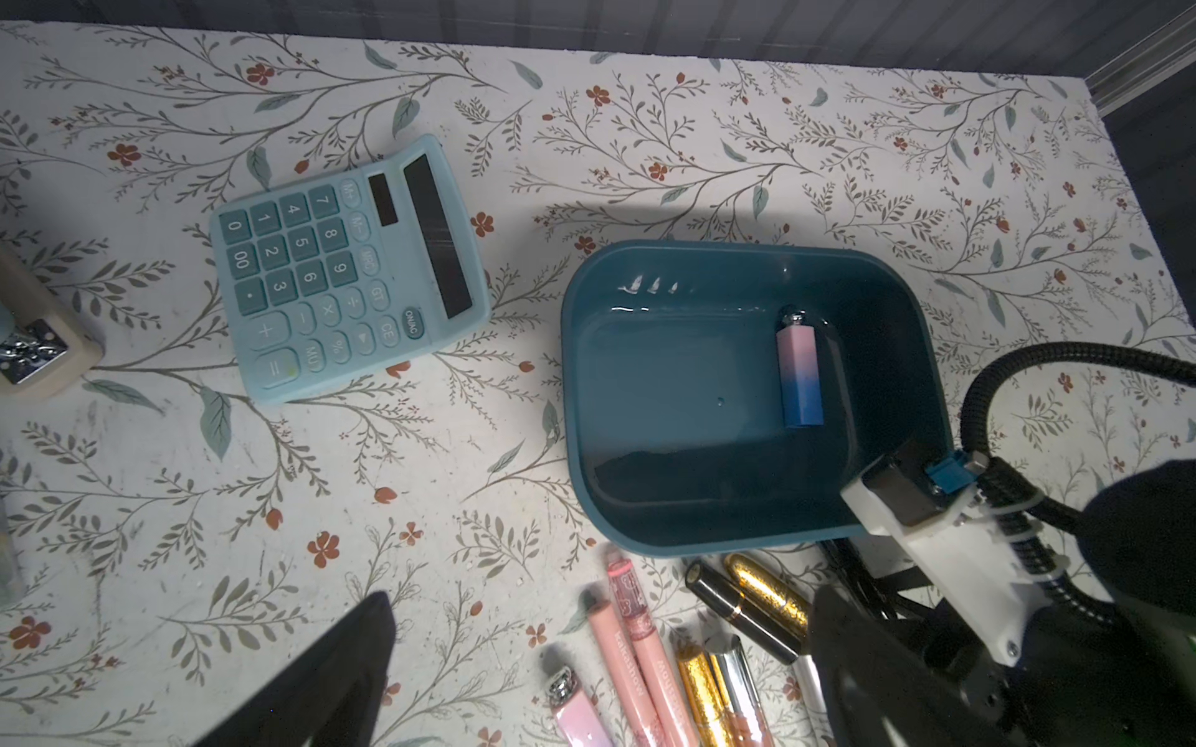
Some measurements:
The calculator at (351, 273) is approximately 14.7 centimeters in width.
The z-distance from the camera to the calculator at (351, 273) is 24.7 centimeters.
